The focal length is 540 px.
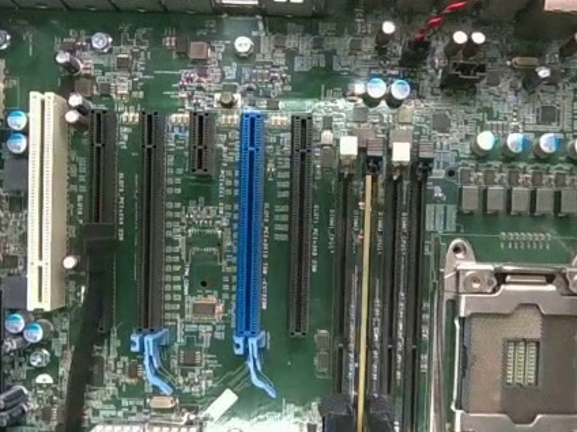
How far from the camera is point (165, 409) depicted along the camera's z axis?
0.225m

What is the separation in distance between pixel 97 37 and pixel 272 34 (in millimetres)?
72

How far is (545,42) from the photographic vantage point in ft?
0.736

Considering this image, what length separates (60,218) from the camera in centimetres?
22.2

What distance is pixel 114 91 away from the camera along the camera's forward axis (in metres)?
0.230

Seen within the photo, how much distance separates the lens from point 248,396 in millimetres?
224

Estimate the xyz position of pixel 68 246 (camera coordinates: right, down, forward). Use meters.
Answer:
(-0.091, 0.013, 0.226)

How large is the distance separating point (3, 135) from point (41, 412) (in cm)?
11.8

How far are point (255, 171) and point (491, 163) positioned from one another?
0.099m

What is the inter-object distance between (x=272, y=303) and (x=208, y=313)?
0.027 metres

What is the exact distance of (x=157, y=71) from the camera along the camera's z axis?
0.230 meters

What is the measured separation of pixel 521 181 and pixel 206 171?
0.431 feet

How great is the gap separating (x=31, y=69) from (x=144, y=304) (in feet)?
0.356

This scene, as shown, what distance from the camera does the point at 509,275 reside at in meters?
0.218

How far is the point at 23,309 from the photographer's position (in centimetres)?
22.4

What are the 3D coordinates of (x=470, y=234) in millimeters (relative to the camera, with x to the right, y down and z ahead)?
(77, 8, 222)

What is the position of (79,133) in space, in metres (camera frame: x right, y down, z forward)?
(-0.087, -0.034, 0.230)

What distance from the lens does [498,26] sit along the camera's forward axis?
0.225m
